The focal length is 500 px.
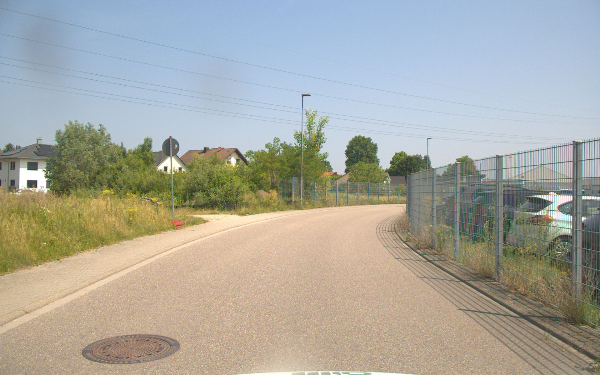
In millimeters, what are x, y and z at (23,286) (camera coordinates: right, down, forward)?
(-3879, 1333, 6947)

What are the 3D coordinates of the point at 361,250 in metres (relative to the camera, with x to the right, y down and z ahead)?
(1.40, 1.58, 12.56)

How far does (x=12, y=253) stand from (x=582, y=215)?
8.56 metres

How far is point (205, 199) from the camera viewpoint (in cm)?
2771

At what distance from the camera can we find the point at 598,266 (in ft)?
19.5

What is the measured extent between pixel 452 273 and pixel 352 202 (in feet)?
120

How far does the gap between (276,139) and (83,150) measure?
2777cm

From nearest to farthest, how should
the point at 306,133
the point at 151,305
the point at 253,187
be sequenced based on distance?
the point at 151,305
the point at 253,187
the point at 306,133

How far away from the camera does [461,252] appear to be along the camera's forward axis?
11.0 meters

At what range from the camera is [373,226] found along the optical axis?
21.4 meters

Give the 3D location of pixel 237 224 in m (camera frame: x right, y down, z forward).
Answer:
(-2.58, 1.44, 19.22)

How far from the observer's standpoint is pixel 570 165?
6368mm

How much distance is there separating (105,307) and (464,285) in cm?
549

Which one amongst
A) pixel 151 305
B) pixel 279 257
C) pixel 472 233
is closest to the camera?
pixel 151 305

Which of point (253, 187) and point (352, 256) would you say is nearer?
point (352, 256)

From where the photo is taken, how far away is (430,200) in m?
14.3

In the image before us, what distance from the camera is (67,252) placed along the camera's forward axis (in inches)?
385

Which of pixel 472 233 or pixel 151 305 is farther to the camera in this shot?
pixel 472 233

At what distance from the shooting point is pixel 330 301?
6913 millimetres

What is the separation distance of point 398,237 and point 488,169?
7.38 meters

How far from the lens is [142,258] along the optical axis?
9859 millimetres

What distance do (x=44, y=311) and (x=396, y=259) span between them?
7399 millimetres

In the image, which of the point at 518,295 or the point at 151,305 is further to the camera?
the point at 518,295
